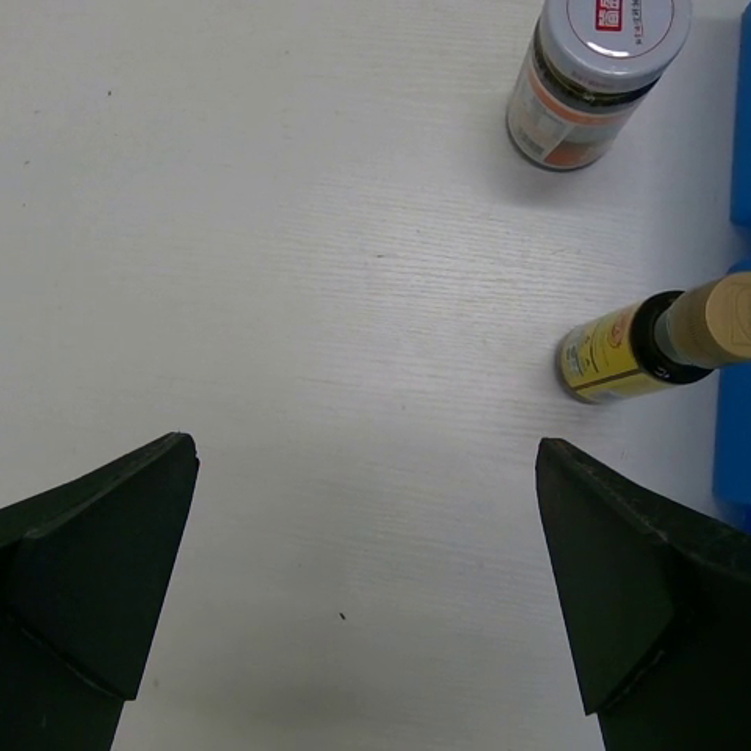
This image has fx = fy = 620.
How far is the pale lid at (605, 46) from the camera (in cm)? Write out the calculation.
True size ~ 5.6 cm
Edge pixels: (543, 46), (681, 46)
Size in the image = 681 - 543 = 138 px
Distance from the camera = focal length * true size / size in the image = 620 * 5.6 / 138 = 25.2 cm
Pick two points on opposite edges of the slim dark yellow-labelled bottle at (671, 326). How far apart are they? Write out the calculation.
True size ~ 3.6 cm
Edge pixels: (662, 292), (686, 383)
Size in the image = sqrt((686 - 662)**2 + (383 - 292)**2) = 94 px
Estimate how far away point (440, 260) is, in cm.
34.5
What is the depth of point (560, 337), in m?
0.340
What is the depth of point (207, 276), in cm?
34.8
